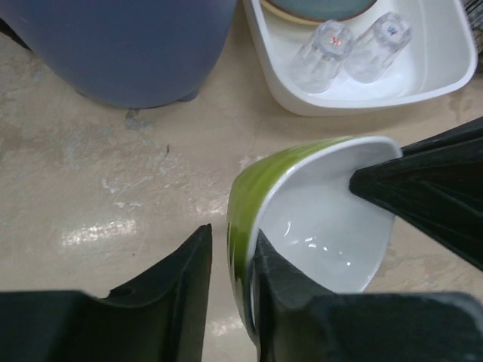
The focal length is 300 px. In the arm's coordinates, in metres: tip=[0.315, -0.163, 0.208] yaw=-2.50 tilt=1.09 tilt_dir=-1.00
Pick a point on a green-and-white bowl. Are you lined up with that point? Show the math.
Green-and-white bowl: at (324, 226)
Going straight down, the gripper lands at: (230, 231)
Offset right in the image ≈ 0.061 m
Offset up in the image ≈ 0.006 m
Image right, in the arm's axes = (cos(yaw), sin(yaw)) = (cos(-2.50), sin(-2.50)) = (-0.801, -0.598)
Image up, in the arm's axes = (-sin(yaw), cos(yaw)) = (0.598, -0.801)
Move = offset right · image right + offset up · image up = 0.061 · (-0.801, -0.598) + 0.006 · (0.598, -0.801) = (-0.045, -0.041) m
Goal = tip + move = (0.315, -0.163) + (-0.045, -0.041) = (0.270, -0.204) m
Length of the move = √((-0.045)² + (-0.041)²) = 0.061 m
Lined up (within 0.02 m)? 0.061 ≥ 0.02, so no
